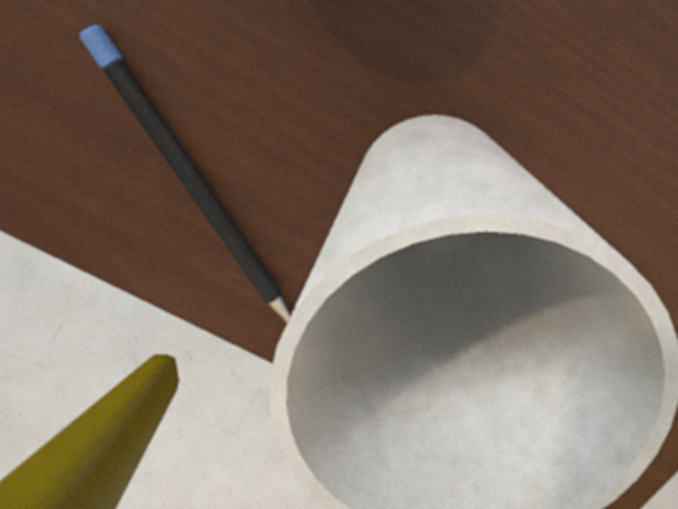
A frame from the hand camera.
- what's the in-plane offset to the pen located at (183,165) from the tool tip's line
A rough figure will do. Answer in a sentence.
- To line the gripper up with the pen located at (183,165), it should move 8 centimeters left and 2 centimeters up.
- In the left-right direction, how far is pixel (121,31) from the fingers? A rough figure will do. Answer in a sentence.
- Seen from the wrist camera, pixel (121,31) is offset from the fingertips by 10 centimeters left.
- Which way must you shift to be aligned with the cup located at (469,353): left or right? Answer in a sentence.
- Relative to the end effector, the cup located at (469,353) falls on the right.
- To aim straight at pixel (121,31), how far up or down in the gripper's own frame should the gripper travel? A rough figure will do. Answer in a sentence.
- The vertical component of pixel (121,31)'s offset from the gripper axis, in the wrist image, is 6 centimeters up.
